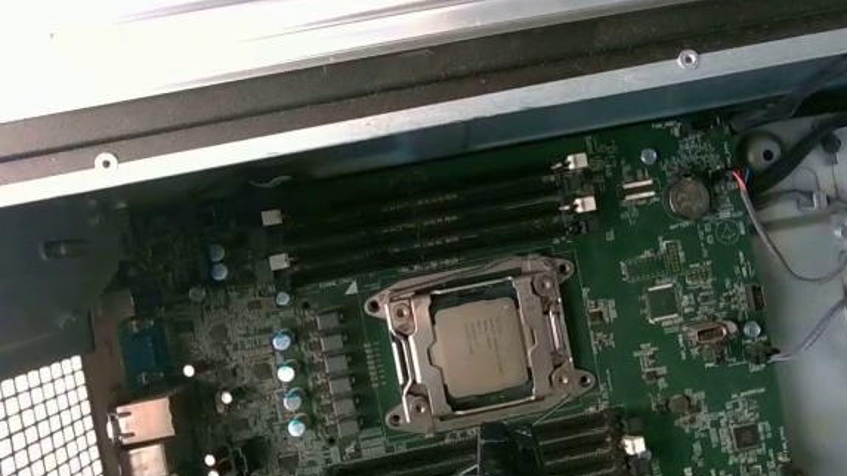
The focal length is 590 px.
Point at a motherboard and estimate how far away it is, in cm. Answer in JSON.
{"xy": [322, 340], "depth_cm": 27.2}
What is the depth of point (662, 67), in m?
0.138
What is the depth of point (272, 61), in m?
0.294
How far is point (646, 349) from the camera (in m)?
0.287
